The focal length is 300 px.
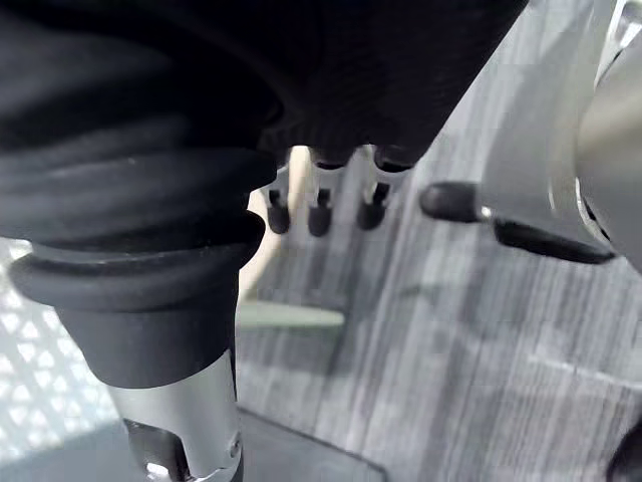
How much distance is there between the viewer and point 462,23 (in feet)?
0.209

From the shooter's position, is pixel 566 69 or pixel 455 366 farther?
pixel 455 366

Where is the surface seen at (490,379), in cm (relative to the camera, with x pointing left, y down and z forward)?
(-32.1, 22.5, 54.8)

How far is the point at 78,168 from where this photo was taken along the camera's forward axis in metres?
0.045

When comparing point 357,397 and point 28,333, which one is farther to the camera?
point 357,397

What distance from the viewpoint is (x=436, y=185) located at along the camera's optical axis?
0.580 meters

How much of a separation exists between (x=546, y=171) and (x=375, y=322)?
46.8cm

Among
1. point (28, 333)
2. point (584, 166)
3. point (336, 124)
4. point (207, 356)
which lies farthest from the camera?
point (28, 333)

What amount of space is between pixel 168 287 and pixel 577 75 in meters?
0.233

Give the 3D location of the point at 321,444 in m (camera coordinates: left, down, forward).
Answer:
(-0.016, 0.346, 0.553)

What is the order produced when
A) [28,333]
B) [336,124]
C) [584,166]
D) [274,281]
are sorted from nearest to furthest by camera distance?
[336,124] → [584,166] → [28,333] → [274,281]

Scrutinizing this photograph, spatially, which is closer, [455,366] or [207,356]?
[207,356]

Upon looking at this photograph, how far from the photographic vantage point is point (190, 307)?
62mm

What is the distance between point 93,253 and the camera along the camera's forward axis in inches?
2.04

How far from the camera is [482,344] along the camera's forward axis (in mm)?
554

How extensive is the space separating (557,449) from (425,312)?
309 mm

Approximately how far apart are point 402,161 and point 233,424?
0.117m

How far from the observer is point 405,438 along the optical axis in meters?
0.590

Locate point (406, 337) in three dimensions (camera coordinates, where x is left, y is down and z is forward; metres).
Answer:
(-0.185, 0.164, 0.595)

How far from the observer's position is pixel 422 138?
0.106 m

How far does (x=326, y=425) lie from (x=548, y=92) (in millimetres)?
648

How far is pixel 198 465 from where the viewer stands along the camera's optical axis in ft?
0.255

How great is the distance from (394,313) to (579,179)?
469 mm
